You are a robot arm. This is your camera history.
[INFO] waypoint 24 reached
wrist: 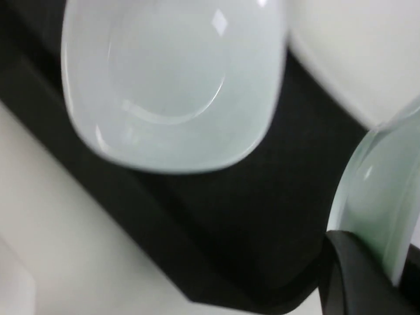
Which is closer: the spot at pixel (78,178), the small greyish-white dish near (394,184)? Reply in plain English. In this photo, of the spot at pixel (78,178) and the small greyish-white dish near (394,184), the one closer to the camera is the small greyish-white dish near (394,184).
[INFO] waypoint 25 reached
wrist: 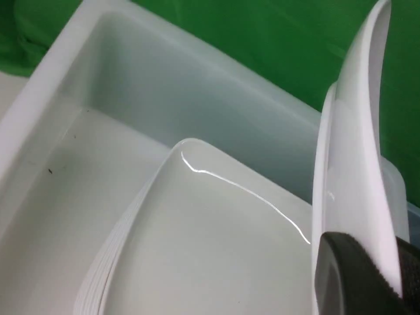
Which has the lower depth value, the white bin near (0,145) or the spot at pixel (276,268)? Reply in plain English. Of the white bin near (0,145) and the spot at pixel (276,268), nearest the camera position is the white bin near (0,145).
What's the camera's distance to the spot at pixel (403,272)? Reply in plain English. The spot at pixel (403,272) has a depth from the camera of 9.5 centimetres.
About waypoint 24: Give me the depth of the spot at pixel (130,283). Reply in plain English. The spot at pixel (130,283) appears at a camera distance of 26.6 centimetres.
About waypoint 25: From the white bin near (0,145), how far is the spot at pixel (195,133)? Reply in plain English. A straight line from the white bin near (0,145) to the spot at pixel (195,133) would be 23.2 centimetres long.
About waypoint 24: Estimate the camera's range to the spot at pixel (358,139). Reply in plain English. In camera coordinates, the spot at pixel (358,139) has a depth of 28.1 centimetres.
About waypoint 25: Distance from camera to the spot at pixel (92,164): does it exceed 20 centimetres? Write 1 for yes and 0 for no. 1
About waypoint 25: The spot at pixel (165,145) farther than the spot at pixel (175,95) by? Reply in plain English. The camera's distance to the spot at pixel (165,145) is greater than its distance to the spot at pixel (175,95) by 7.1 centimetres.
